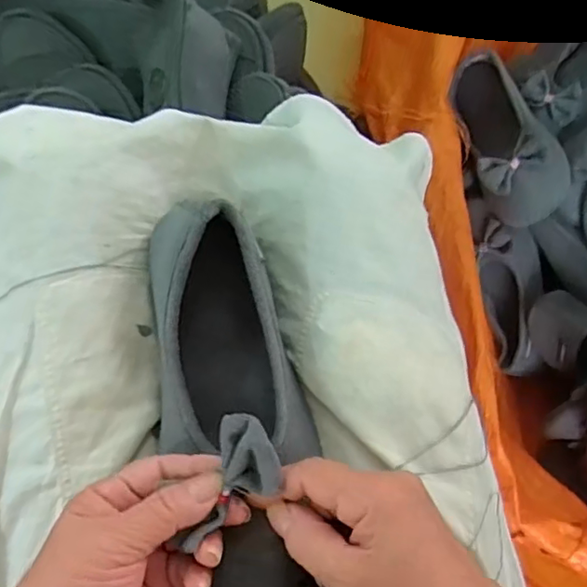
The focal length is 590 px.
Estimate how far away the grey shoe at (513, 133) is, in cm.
71.9
